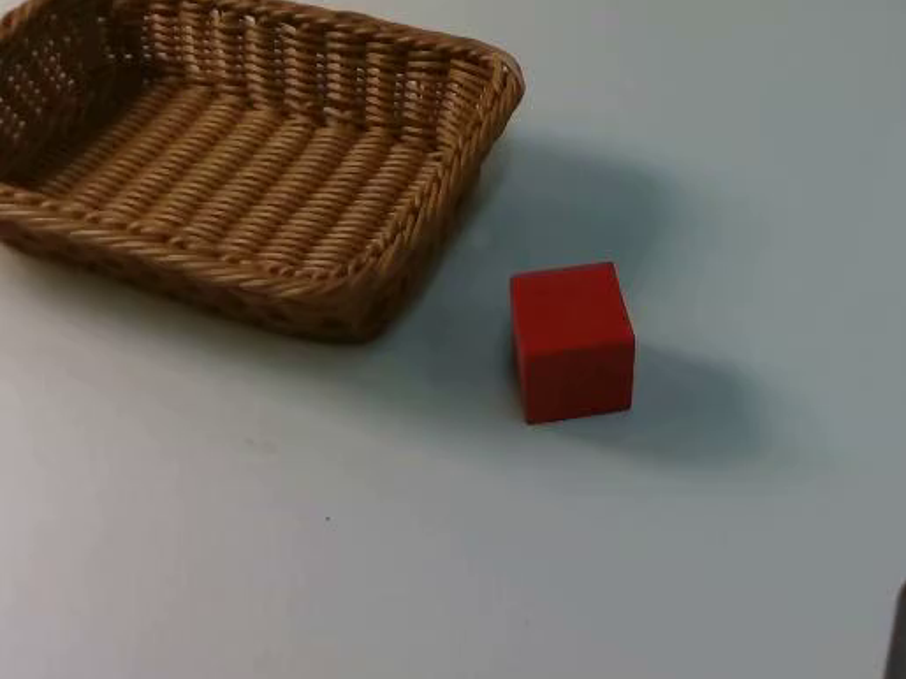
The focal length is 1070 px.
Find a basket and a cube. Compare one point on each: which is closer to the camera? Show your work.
Basket: pixel (247, 150), depth: about 62.1 cm
Cube: pixel (572, 340), depth: about 45.7 cm
Depths: 45.7 < 62.1
Closer: cube
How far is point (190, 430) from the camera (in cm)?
49.1
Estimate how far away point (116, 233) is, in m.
0.500
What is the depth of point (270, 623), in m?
0.425
